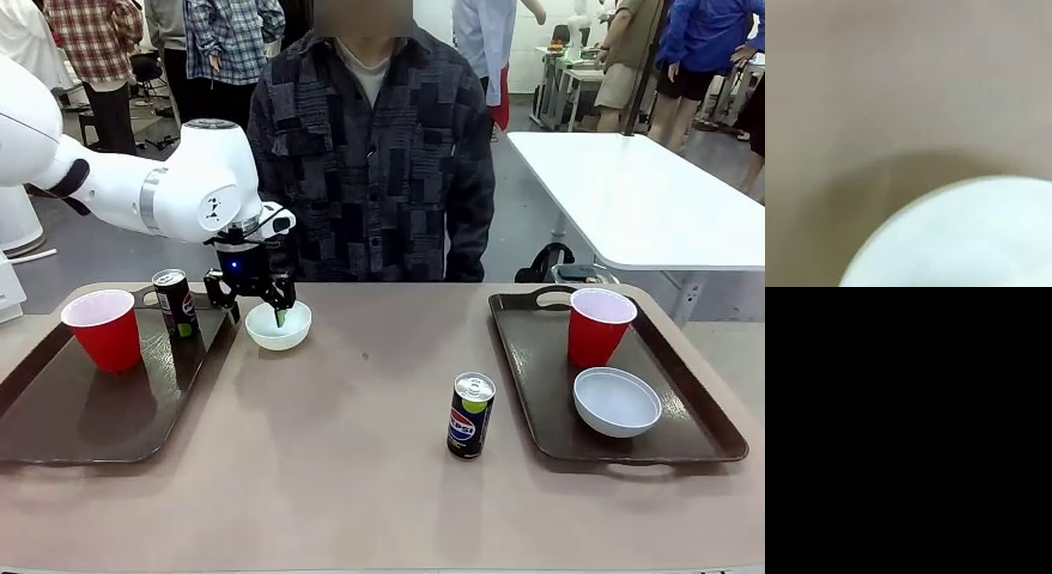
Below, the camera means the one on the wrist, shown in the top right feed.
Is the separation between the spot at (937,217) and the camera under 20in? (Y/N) Y
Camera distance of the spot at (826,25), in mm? Its depth is about 178mm.
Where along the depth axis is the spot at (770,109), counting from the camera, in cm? Its depth is about 17.7cm.
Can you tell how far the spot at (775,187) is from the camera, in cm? Maybe 18.1cm.
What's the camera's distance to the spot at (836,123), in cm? The depth is 18.4cm.
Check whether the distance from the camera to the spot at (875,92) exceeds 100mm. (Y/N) Y
